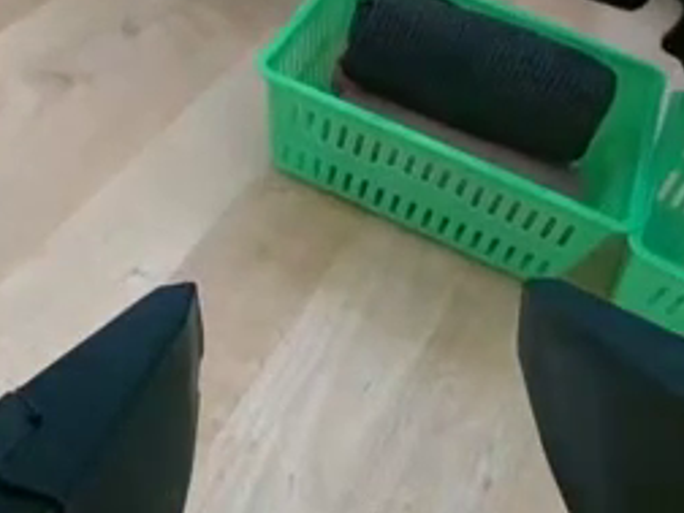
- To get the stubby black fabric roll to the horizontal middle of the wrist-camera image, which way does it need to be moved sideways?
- Left
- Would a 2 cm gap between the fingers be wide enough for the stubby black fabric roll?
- No
